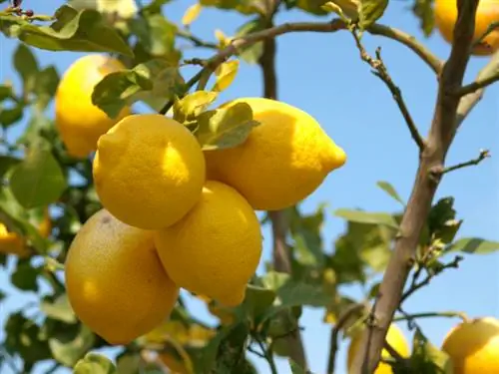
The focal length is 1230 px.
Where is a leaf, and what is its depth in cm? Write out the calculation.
Position in the image: (137, 86)
Opposite edges: (92, 99), (180, 75)
Size in the image = √((180 - 92)² + (99 - 75)²) = 91 px
Actual size ≈ 5.6 cm
Depth = focal length · actual size / size in the image = 1230 · 5.6 / 91 = 75.7 cm
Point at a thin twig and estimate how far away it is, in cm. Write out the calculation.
Position in the image: (391, 87)
Opposite edges: (355, 30), (424, 146)
Size in the image = √((424 - 355)² + (146 - 30)²) = 135 px
Actual size ≈ 8.9 cm
Depth = focal length · actual size / size in the image = 1230 · 8.9 / 135 = 81.1 cm
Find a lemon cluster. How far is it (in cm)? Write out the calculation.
Position in the image: (180, 206)
Opposite edges: (66, 280), (315, 121)
Size in the image = √((315 - 66)² + (280 - 121)²) = 295 px
Actual size ≈ 17.5 cm
Depth = focal length · actual size / size in the image = 1230 · 17.5 / 295 = 73.0 cm
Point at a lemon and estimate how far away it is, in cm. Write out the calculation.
Position in the image: (276, 157)
Opposite edges: (208, 175), (333, 142)
Size in the image = √((333 - 208)² + (175 - 142)²) = 129 px
Actual size ≈ 7.8 cm
Depth = focal length · actual size / size in the image = 1230 · 7.8 / 129 = 74.4 cm
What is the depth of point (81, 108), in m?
1.049
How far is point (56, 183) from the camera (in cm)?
99.6
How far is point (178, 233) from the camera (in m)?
0.710
